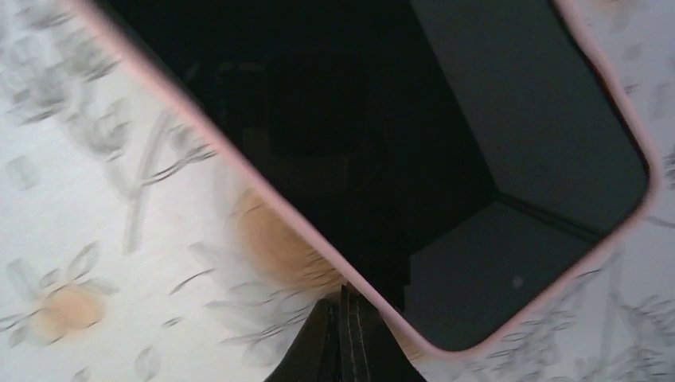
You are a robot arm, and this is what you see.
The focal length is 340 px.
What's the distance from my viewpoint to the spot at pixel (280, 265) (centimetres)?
9.0 cm
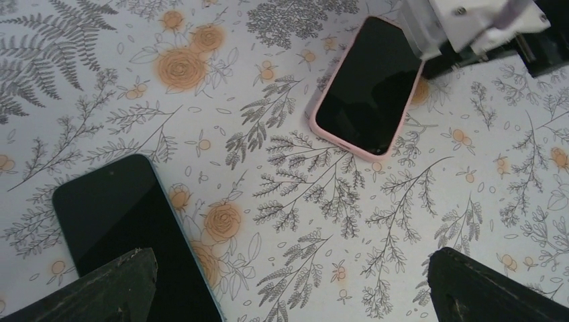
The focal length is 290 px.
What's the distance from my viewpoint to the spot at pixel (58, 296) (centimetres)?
6.3 cm
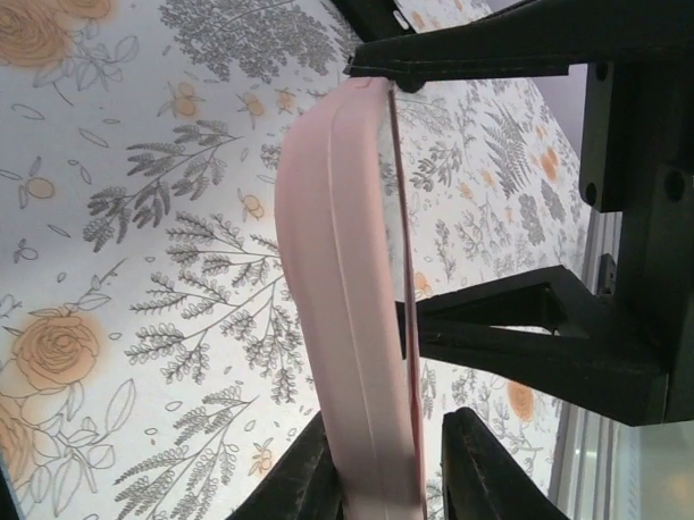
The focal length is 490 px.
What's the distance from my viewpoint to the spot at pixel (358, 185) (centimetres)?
6.0 cm
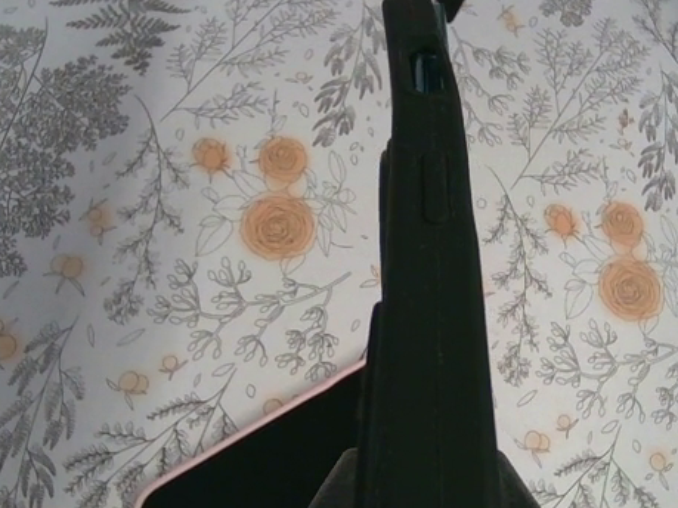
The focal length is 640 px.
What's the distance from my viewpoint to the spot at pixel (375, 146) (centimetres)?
37.2 cm
